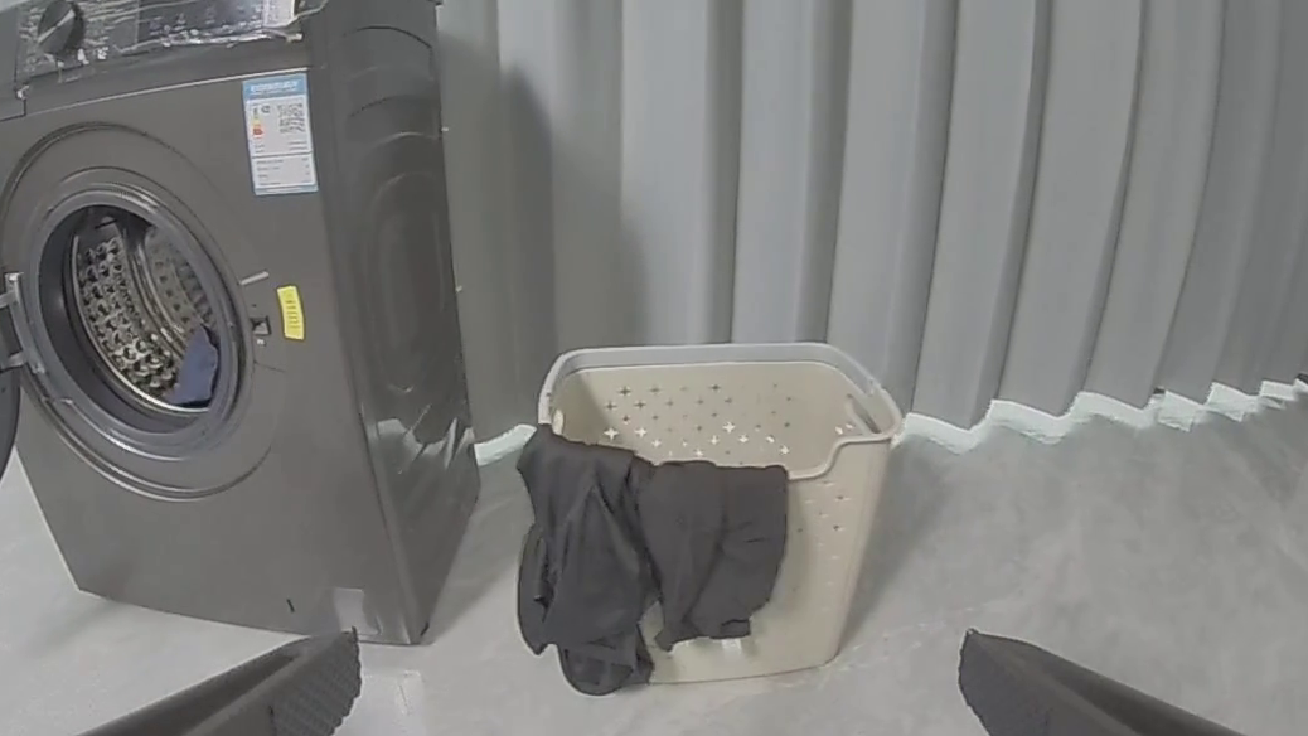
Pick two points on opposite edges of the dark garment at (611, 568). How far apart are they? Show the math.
Actual size ≈ 25.1 cm
Edges: (523, 554), (768, 594)
Size in pixels = √((768 - 523)² + (594 - 554)²) = 248 px
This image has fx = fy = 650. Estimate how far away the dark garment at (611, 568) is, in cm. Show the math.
Depth = focal length · actual size / size in pixels = 650 · 25.1 / 248 = 65.8 cm
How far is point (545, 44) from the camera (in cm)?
102.9
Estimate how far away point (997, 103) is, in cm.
108.7
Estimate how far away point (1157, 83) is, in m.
1.077
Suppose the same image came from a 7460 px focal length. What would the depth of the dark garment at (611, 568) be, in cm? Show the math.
Depth = focal length · actual size / size in pixels = 7460 · 25.1 / 248 = 755.0 cm
